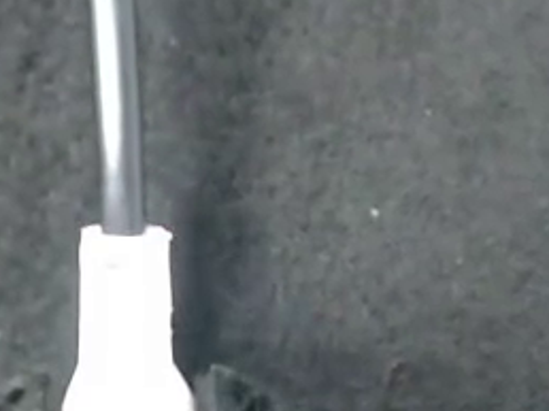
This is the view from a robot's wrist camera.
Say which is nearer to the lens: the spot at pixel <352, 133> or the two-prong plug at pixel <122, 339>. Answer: two-prong plug at pixel <122, 339>
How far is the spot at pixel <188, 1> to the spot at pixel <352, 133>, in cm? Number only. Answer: 2.8
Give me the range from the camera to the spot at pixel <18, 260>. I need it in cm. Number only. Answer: 12.8
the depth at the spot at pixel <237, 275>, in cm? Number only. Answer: 13.1
